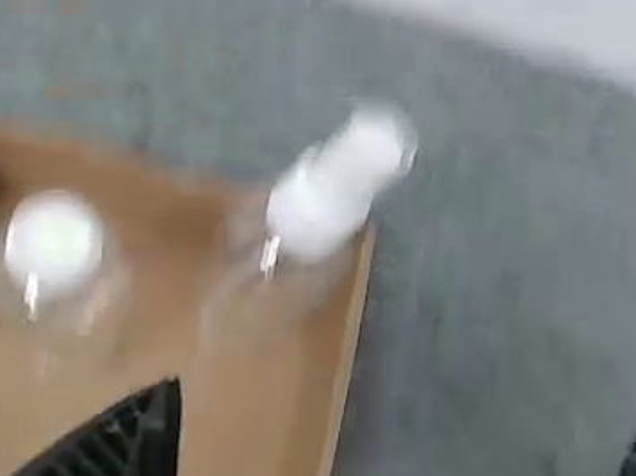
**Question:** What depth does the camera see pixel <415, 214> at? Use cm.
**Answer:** 37.3 cm

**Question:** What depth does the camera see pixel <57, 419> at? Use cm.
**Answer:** 29.2 cm

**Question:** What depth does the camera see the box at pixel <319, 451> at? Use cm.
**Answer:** 26.4 cm

